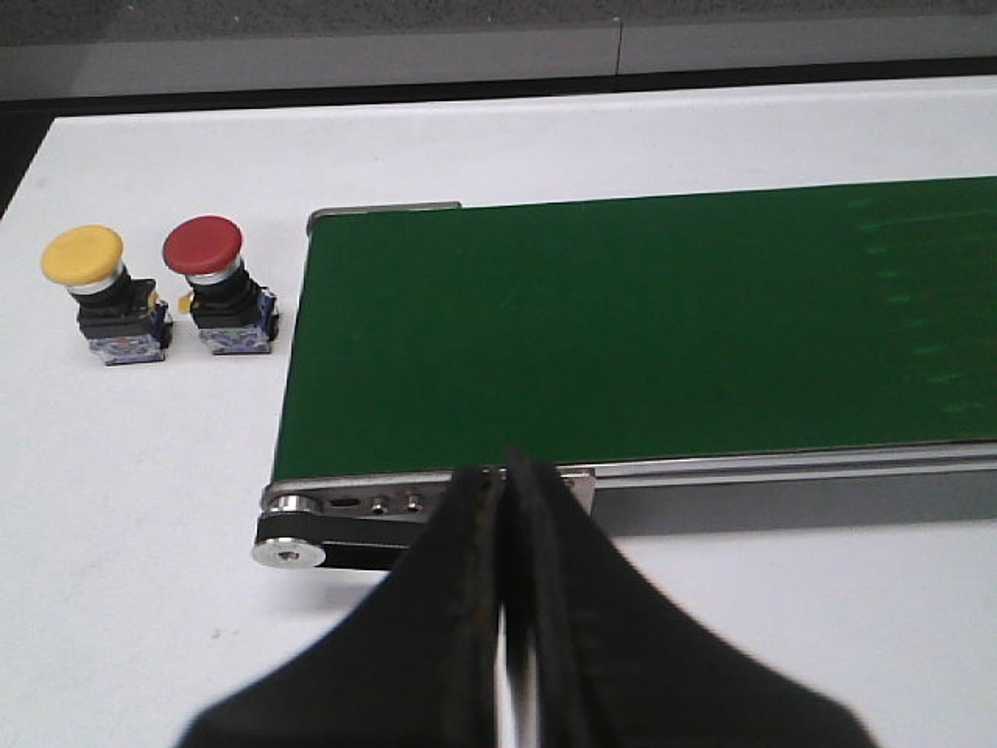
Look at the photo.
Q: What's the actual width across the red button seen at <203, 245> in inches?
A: Just about 1.4 in.
